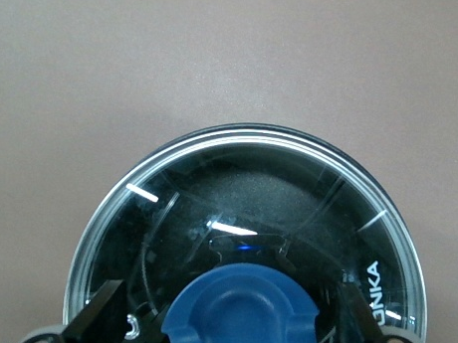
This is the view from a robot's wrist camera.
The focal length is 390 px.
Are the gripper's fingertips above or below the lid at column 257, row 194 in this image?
below

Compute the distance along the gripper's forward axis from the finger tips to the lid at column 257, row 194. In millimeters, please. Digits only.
34

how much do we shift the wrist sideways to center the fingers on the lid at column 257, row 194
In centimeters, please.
1.0 to the right

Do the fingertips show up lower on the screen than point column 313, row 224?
yes

